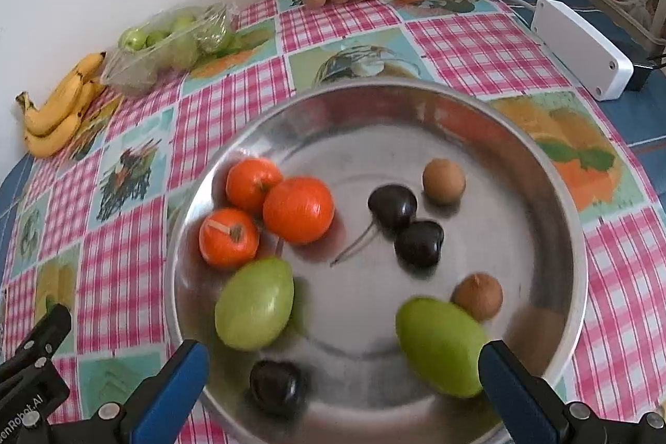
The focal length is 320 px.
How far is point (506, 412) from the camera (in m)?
0.08
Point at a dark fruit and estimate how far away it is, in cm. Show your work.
Location: (419, 242)
Endpoints: (413, 266), (423, 221)
Span in the image = √((423 − 413)² + (266 − 221)²) = 46 px
True span ≈ 2.5 cm
Distance from the camera = focal length × true span / span in the image = 320 × 2.5 / 46 = 17.4 cm
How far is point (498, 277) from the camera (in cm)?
16.5
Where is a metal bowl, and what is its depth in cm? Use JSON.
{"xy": [370, 422], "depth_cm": 15.0}
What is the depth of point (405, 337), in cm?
14.3
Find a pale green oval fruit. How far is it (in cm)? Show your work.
Location: (255, 301)
Endpoints: (254, 261), (254, 349)
Span in the image = 349 − 261 = 88 px
True span ≈ 4.6 cm
Distance from the camera = focal length × true span / span in the image = 320 × 4.6 / 88 = 16.7 cm
